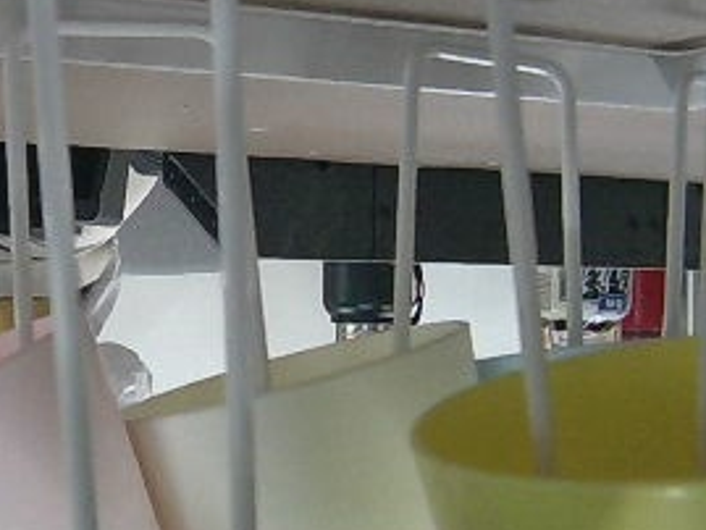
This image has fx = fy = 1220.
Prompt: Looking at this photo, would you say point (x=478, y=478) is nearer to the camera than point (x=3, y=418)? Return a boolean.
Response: True

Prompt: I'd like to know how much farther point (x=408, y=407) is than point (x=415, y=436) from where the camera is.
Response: The offset in depth of point (x=408, y=407) relative to point (x=415, y=436) is 2in.

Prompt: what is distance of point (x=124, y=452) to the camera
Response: Point (x=124, y=452) sits 9in from the camera.

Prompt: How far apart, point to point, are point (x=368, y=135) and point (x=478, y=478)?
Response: As the crow flies, point (x=368, y=135) to point (x=478, y=478) is 14in.

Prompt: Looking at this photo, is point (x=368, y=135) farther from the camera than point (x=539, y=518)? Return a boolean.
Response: True

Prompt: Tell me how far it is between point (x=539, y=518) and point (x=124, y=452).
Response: The actual distance between point (x=539, y=518) and point (x=124, y=452) is close to 4in.

